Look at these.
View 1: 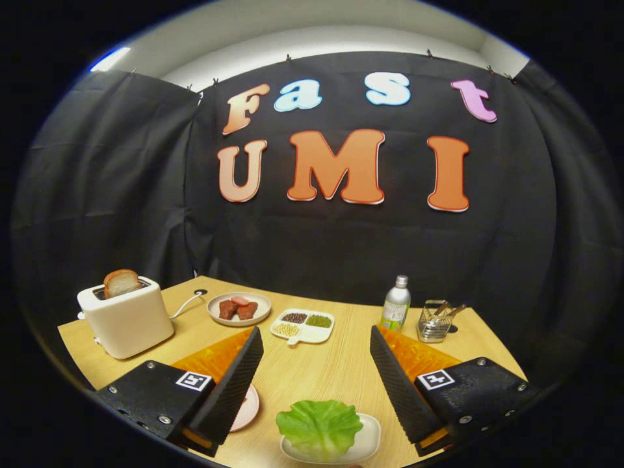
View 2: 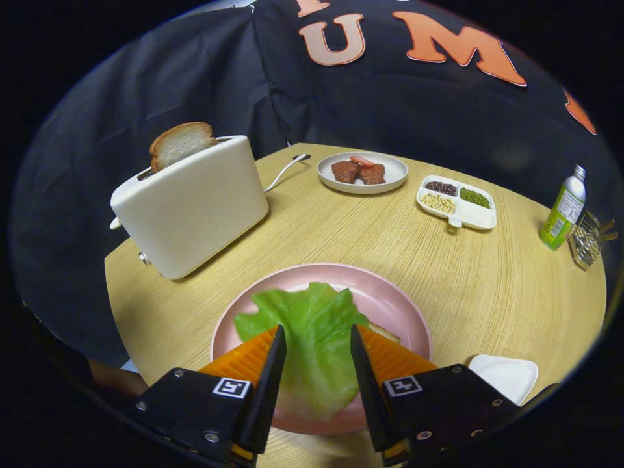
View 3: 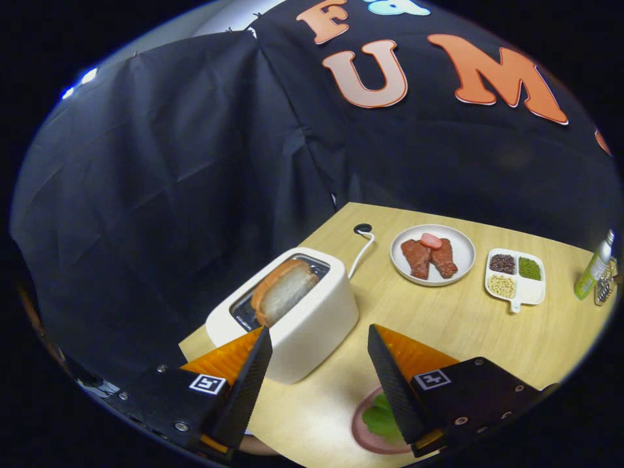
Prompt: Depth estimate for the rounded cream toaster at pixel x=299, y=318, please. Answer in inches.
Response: 8.8 inches.

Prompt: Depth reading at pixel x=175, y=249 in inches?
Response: 28.3 inches.

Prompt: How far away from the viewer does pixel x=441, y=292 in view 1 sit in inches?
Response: 24.8 inches.

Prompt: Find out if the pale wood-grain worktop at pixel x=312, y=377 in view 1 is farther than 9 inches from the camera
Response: Yes.

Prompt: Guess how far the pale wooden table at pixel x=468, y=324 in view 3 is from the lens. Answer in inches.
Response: 10.4 inches.

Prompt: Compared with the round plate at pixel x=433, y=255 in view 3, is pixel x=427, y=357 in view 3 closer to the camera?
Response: Yes.

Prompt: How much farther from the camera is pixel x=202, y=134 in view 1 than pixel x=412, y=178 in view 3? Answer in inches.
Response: 13.8 inches.

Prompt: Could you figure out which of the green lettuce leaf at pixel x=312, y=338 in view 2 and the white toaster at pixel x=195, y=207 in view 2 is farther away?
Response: The white toaster.

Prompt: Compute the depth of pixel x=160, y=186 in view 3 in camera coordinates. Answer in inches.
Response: 24.6 inches.

